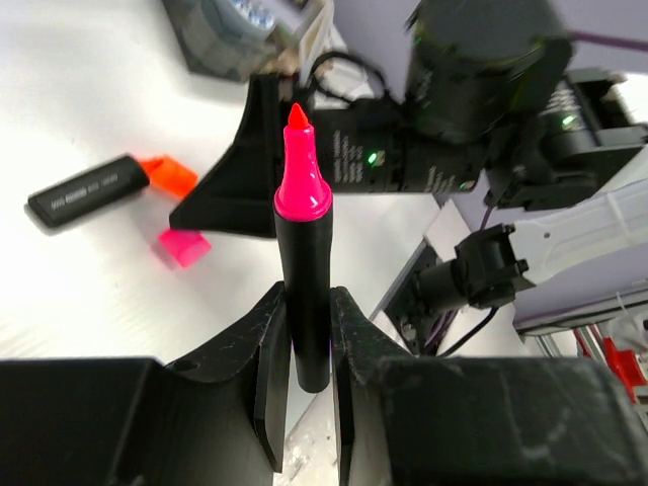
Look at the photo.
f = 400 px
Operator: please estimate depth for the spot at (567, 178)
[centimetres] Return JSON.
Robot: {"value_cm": 22.8}
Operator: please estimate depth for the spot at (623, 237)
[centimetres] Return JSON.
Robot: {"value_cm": 38.0}
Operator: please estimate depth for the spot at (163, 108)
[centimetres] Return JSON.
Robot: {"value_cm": 33.9}
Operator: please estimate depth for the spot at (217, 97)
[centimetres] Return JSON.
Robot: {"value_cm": 39.4}
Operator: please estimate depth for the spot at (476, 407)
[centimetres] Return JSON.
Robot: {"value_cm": 3.2}
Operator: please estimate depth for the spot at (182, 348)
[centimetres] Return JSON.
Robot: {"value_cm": 27.5}
